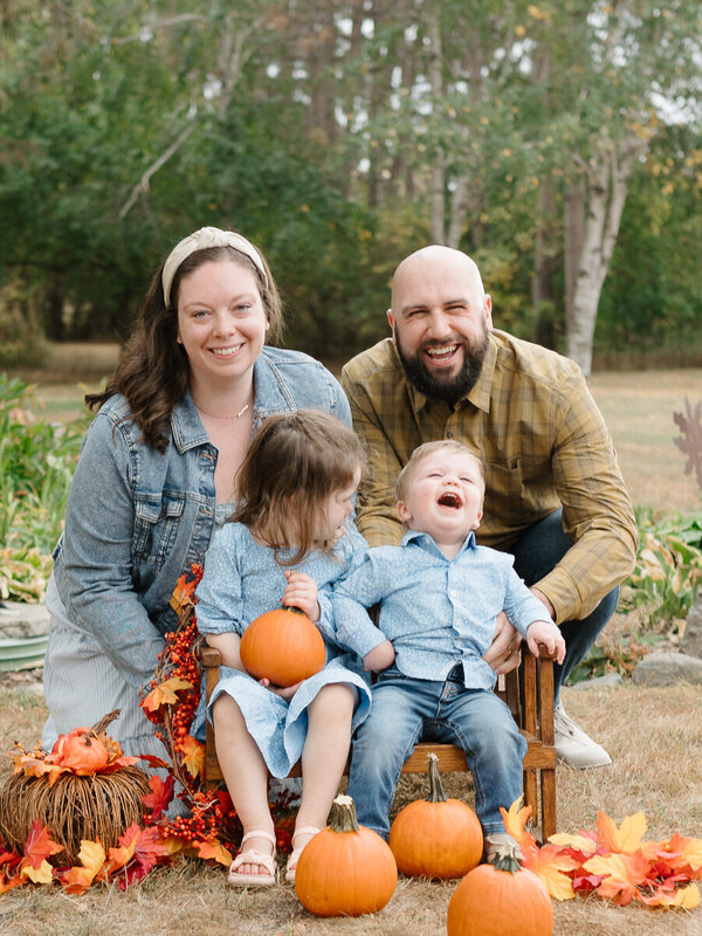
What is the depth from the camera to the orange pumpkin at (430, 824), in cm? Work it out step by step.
Edge pixels: (433, 753), (433, 878)
Actual span across the line of sight ≈ 27.9 cm
Span in the image = 878 − 753 = 125 px
Focal length ≈ 1200 px
Distance = focal length × actual span / span in the image = 1200 × 27.9 / 125 = 267.8 cm
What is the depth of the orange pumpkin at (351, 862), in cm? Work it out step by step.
Edge pixels: (344, 794), (344, 915)
Actual span across the line of sight ≈ 24.5 cm
Span in the image = 915 − 794 = 121 px
Distance = focal length × actual span / span in the image = 1200 × 24.5 / 121 = 243.0 cm
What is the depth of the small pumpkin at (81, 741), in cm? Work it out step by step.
Edge pixels: (48, 762), (120, 710)
Actual span across the line of sight ≈ 20.4 cm
Span in the image = √((120 − 48)² + (762 − 710)²) = 89 px
Distance = focal length × actual span / span in the image = 1200 × 20.4 / 89 = 275.1 cm
